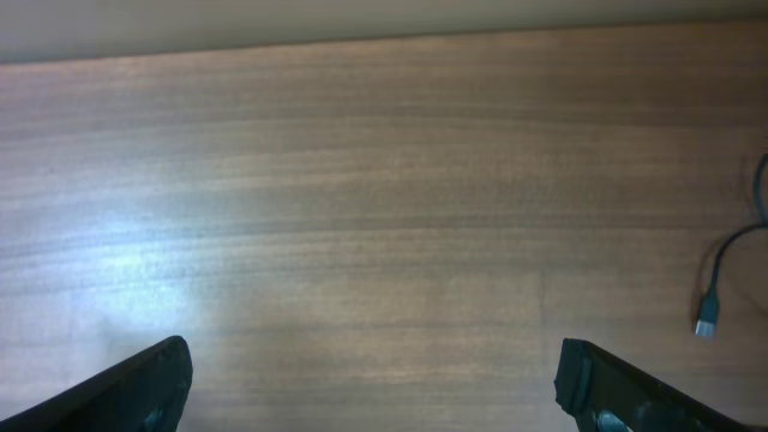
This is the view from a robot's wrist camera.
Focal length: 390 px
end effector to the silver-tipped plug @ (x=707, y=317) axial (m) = 0.23
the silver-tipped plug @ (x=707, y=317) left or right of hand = right
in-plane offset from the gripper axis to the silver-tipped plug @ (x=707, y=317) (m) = 0.32 to the right, 0.18 down
